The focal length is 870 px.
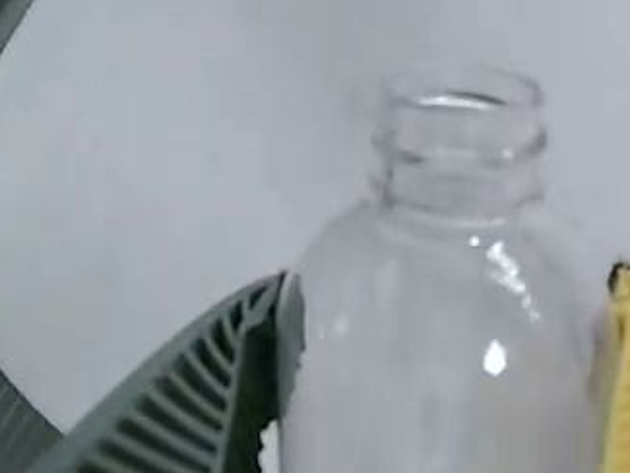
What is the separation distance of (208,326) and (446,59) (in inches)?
8.88

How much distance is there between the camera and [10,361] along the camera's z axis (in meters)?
0.393

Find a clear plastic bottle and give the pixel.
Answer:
(444, 357)

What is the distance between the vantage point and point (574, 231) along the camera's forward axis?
29.5 cm

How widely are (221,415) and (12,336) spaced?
1.031 feet

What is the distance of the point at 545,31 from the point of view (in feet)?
0.993

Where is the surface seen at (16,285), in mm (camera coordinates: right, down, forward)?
(-128, 21, 395)

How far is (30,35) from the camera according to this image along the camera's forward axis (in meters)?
0.401

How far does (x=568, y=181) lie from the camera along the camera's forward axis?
0.297 m

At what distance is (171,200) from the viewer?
1.194ft

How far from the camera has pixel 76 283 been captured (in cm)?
38.1

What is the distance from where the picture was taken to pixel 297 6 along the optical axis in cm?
34.5

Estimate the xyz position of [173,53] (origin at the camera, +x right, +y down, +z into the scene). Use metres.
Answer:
(-0.059, -0.077, 0.368)

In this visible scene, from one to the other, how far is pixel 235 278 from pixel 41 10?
0.515 ft

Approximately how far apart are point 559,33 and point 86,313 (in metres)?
0.222
